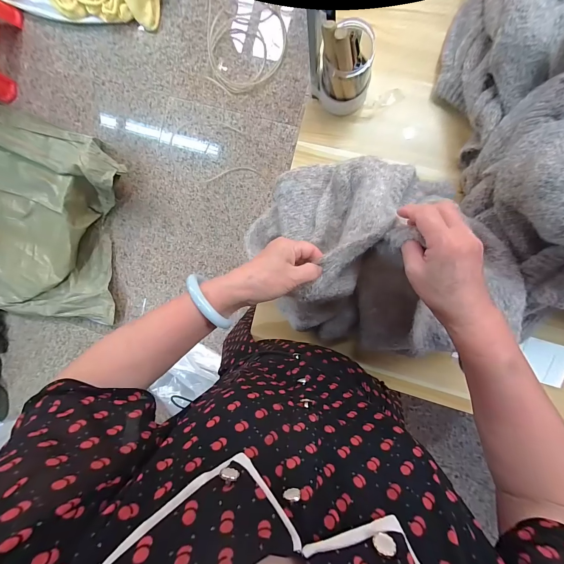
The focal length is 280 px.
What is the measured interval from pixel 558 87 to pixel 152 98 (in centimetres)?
142.9

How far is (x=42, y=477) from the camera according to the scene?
6.84 inches

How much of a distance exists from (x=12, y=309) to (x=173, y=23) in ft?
5.181

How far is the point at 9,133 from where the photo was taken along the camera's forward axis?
1387mm

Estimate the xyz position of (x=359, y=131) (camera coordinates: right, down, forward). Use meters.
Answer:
(0.143, -0.278, 0.517)

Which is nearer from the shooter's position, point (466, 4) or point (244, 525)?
point (244, 525)

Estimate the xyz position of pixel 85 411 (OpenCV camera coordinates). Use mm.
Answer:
(-163, 108, 233)

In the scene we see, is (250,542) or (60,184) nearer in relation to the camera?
(250,542)

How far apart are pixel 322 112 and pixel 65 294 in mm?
1526

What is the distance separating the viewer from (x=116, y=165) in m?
1.184

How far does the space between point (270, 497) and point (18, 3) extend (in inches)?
83.73

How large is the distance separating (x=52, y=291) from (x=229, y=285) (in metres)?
1.590

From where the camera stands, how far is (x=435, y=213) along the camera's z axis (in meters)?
0.260

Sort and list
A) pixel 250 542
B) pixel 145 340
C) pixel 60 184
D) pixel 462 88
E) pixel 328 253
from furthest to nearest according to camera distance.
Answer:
1. pixel 60 184
2. pixel 462 88
3. pixel 328 253
4. pixel 145 340
5. pixel 250 542

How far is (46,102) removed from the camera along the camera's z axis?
53.33 inches

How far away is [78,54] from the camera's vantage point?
1291 mm

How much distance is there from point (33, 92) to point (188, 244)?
3.468ft

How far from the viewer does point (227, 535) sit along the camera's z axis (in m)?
0.146

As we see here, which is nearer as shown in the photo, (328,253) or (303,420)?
(303,420)

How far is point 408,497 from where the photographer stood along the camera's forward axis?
191 mm

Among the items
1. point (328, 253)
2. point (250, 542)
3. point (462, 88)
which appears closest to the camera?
point (250, 542)

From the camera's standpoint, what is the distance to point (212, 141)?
125.3 cm

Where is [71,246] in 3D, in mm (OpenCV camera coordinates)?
(-970, -163, 1293)
